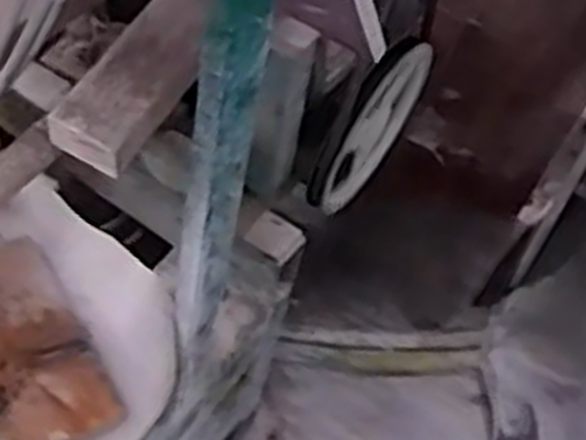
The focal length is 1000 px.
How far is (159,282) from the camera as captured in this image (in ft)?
3.516

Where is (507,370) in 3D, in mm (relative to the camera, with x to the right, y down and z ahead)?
(307, 218, 1496)

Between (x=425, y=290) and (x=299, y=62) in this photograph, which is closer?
(x=299, y=62)

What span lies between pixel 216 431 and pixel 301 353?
0.987ft

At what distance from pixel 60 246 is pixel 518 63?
0.699 metres

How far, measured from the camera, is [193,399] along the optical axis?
103.5cm

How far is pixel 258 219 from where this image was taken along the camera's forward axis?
3.451 feet

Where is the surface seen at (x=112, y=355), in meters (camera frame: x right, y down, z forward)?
(-0.187, 0.141, 1.022)

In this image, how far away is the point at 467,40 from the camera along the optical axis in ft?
4.431

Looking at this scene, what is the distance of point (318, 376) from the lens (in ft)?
4.929

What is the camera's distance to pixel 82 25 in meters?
1.025

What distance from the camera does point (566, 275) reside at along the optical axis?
1571 mm

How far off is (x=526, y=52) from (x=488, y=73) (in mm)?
61

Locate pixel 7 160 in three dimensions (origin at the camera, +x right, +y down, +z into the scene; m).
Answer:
(-0.265, -0.055, 0.901)

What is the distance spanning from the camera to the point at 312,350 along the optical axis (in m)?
1.519

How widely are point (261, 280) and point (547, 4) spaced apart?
552 millimetres

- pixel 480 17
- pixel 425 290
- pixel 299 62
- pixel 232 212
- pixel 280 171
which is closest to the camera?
pixel 232 212

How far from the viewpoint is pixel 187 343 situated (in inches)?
36.57

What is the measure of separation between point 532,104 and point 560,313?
1.025ft

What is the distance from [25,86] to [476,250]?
2.659 feet

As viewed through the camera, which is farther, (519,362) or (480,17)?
(519,362)

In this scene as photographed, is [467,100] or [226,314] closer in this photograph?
[226,314]

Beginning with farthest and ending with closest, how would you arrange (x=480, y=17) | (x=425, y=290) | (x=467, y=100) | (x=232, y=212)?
(x=425, y=290) > (x=467, y=100) > (x=480, y=17) > (x=232, y=212)
